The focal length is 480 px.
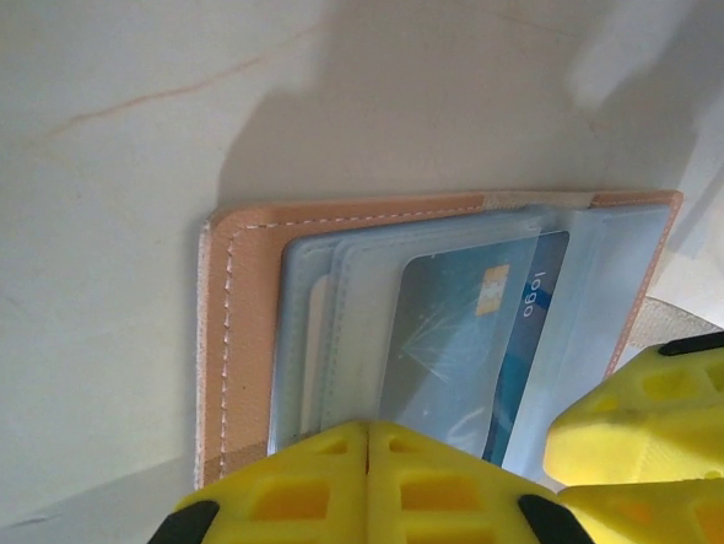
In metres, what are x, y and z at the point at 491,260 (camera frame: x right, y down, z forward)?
(0.028, -0.002, 0.106)

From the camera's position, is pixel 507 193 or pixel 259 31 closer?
pixel 259 31

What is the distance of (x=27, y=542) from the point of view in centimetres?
7.0

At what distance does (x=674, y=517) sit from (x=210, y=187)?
90 millimetres

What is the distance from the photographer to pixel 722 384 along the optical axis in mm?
108

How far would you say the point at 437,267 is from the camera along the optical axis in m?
0.095

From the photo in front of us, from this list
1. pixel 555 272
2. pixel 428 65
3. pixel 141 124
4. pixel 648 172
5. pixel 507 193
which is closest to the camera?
pixel 141 124

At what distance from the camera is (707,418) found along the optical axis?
98 mm

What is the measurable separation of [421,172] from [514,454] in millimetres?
104

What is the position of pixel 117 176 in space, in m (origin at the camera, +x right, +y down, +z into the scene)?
(-0.030, -0.012, 0.058)

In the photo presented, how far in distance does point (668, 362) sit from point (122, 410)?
0.116 m

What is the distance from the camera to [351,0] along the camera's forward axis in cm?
6.7

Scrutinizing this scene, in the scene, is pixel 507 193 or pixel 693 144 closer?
pixel 507 193

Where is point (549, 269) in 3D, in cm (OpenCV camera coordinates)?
(4.8, -0.1, 12.5)

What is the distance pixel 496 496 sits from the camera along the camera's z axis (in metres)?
0.064

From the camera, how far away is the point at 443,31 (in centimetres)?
7.9

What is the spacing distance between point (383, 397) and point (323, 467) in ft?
0.090

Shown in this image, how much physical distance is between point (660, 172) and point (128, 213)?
159 millimetres

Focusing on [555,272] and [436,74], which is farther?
[555,272]

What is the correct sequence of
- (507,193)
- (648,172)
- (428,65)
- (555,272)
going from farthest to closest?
(648,172) > (555,272) > (507,193) > (428,65)

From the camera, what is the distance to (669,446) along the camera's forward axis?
102 mm

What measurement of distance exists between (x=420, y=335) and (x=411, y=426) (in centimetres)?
2.4

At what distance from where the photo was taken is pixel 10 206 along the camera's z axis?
0.172 feet
